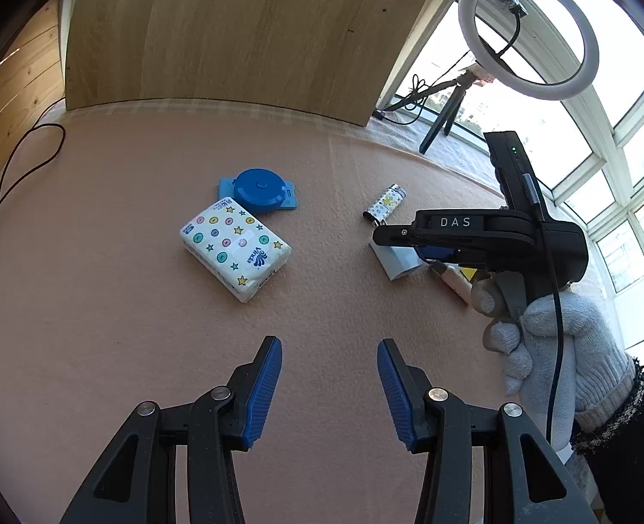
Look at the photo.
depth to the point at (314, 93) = 34.2 cm
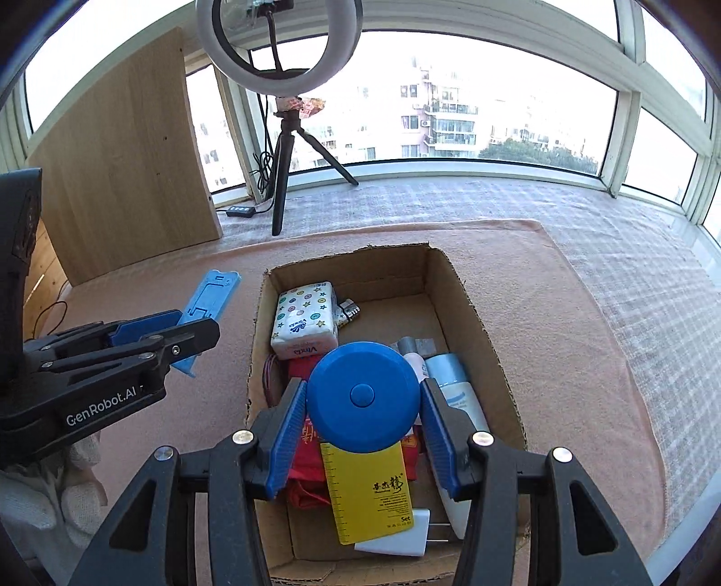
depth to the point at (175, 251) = 42.9 cm
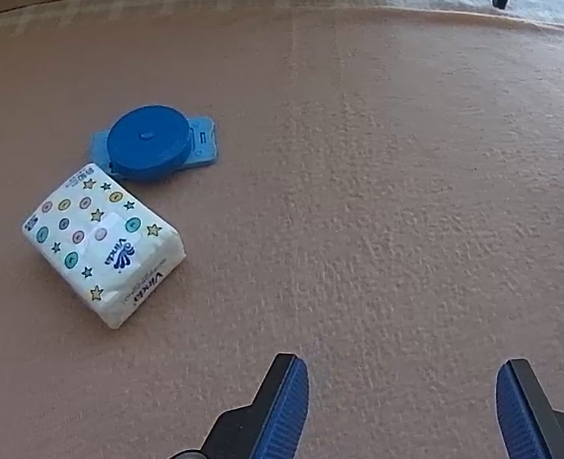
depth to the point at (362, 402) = 21.3 cm
